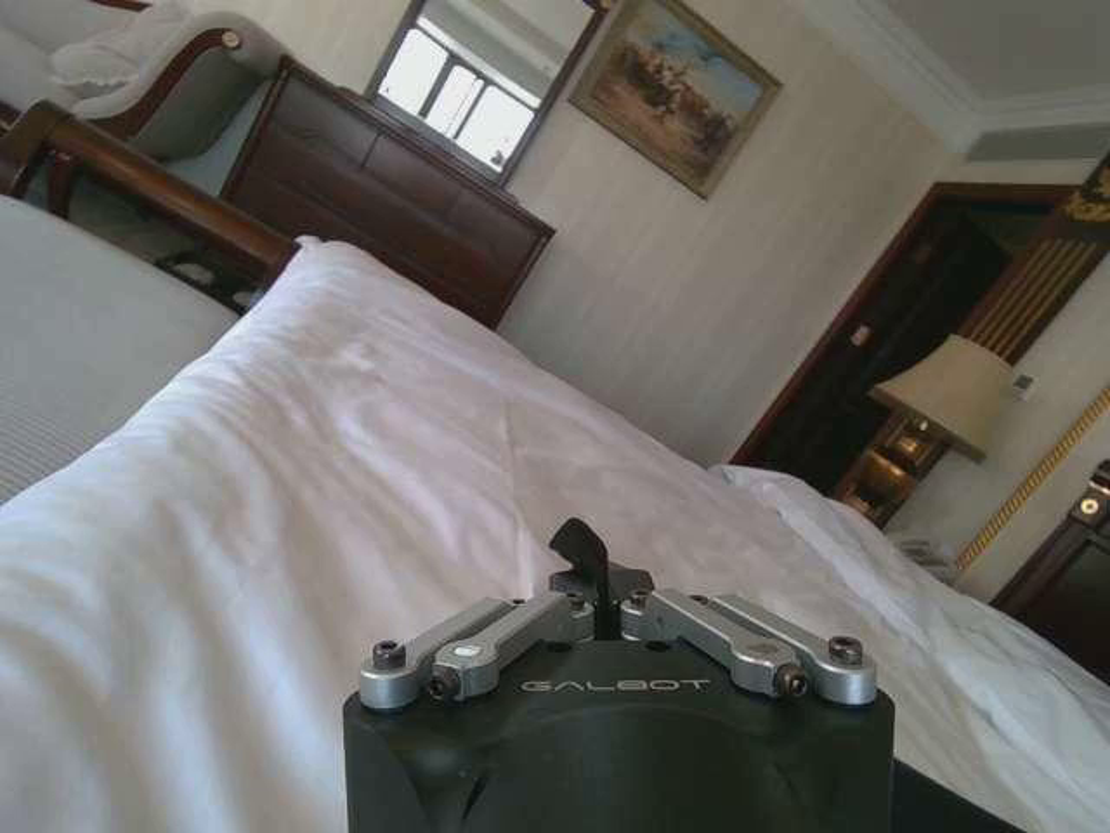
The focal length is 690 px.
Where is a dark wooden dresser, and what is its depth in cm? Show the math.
Position in the image: (330, 169)
Edge pixels: (253, 128), (524, 278)
Span in the image = √((524 - 253)² + (278 - 128)²) = 310 px
Actual span ≈ 113.0 cm
Distance = focal length × actual span / span in the image = 690 × 113.0 / 310 = 251.5 cm
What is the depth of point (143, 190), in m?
1.164
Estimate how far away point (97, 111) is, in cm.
215.2
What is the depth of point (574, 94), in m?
3.006
